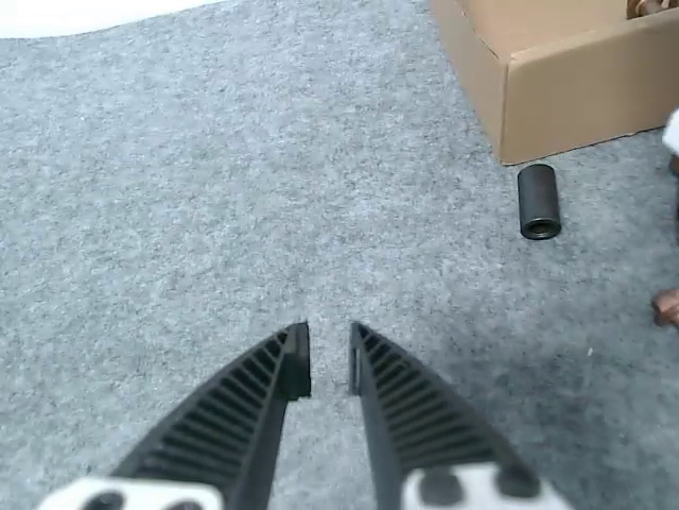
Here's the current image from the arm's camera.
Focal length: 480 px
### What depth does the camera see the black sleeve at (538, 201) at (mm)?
It's about 229 millimeters away.

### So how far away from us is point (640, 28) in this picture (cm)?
It's about 20.2 centimeters away.

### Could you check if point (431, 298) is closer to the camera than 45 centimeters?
Yes.

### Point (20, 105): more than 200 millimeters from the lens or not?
Yes.

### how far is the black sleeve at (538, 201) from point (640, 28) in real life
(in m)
Approximately 0.082 meters.

